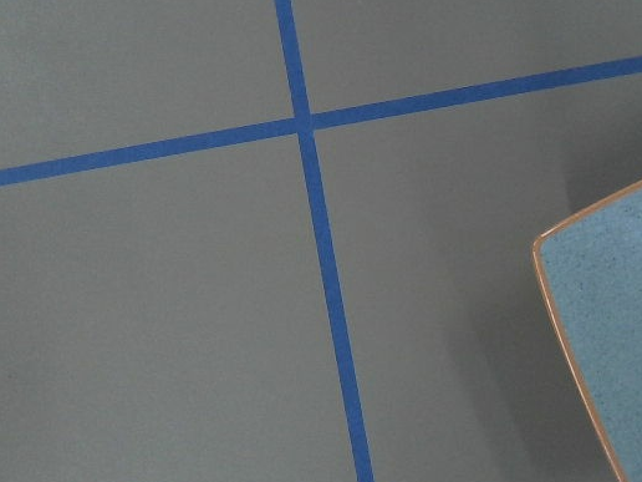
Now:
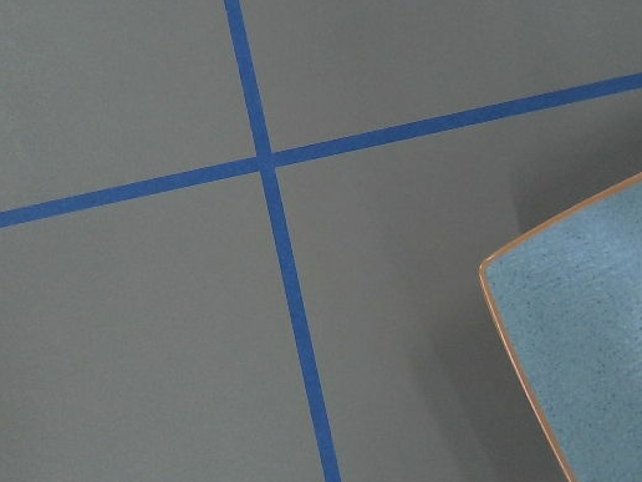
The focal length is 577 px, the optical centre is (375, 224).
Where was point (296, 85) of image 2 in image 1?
[339, 43]
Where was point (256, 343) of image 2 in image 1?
[287, 312]
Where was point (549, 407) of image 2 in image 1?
[596, 394]
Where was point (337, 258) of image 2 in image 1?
[375, 228]
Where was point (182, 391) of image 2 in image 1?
[208, 358]
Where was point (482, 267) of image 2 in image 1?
[536, 243]
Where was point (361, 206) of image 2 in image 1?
[402, 174]
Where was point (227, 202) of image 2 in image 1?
[261, 164]
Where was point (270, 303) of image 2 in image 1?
[303, 272]
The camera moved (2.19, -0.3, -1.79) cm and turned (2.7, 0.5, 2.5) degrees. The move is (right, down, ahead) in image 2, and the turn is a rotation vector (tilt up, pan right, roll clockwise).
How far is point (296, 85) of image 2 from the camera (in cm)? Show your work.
Same point in image 1: (339, 43)
Lens distortion: small
With the camera's turn undone = (339, 43) rotated by (-2.7, -0.5, -2.5) degrees = (327, 74)
Disparity in x = 327 - 296 = 31 px
Pixels from centre = 327 - 375 = -48 px
Depth = (focal length * move right - pixels from centre * move ahead) / disparity = (577 * 2.19 - (-48) * (-1.79)) / 31 = (1263.63 - 85.92) / 31 = 1177.71 / 31 = 38.0 cm
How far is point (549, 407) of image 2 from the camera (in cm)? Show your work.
Same point in image 1: (596, 394)
Lens distortion: small
With the camera's turn undone = (596, 394) rotated by (-2.7, -0.5, -2.5) degrees = (601, 413)
Disparity in x = 601 - 549 = 52 px
Pixels from centre = 601 - 375 = 226 px
Depth = (focal length * move right - pixels from centre * move ahead) / disparity = (577 * 2.19 - 226 * (-1.79)) / 52 = (1263.63 - (-404.54)) / 52 = 1668.17 / 52 = 32.1 cm
